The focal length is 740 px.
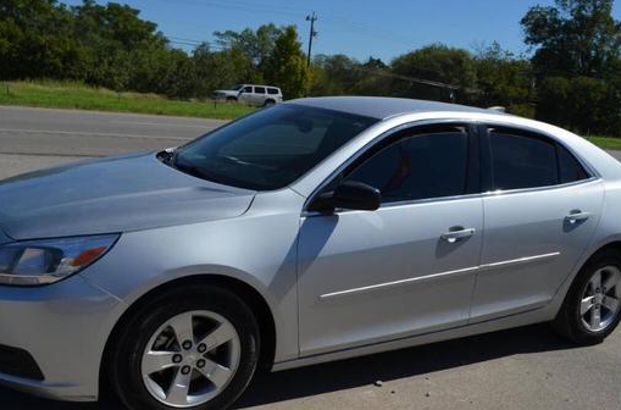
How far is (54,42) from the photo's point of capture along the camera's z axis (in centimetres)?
6194

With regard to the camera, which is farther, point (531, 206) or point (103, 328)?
point (531, 206)

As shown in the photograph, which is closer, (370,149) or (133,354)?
(133,354)

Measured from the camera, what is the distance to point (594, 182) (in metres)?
4.89

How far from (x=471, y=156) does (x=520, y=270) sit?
29.4 inches

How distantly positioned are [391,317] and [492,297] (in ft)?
2.49

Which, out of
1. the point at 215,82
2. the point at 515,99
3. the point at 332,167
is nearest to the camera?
the point at 332,167

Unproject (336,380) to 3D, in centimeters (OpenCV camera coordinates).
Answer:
(15, 99, 417)

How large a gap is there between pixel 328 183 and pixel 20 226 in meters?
1.48

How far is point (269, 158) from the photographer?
4238mm

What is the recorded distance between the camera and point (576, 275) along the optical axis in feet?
15.7

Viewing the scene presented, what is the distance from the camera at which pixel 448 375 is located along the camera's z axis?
4389mm

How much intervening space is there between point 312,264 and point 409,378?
1142 millimetres

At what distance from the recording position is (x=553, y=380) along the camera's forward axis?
4451mm

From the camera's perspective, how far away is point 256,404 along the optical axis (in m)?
3.79

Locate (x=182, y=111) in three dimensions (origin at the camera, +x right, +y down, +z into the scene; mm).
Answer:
(-5235, -3812, 30256)

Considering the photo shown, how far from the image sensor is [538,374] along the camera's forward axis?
178 inches

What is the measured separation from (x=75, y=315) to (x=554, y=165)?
316 centimetres

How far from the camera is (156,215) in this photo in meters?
3.35

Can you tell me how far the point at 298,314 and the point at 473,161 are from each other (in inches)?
58.3

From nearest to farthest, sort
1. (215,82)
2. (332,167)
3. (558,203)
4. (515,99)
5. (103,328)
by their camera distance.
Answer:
(103,328) < (332,167) < (558,203) < (215,82) < (515,99)

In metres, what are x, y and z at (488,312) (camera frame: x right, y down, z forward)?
(1.06, 0.65, 4.39)
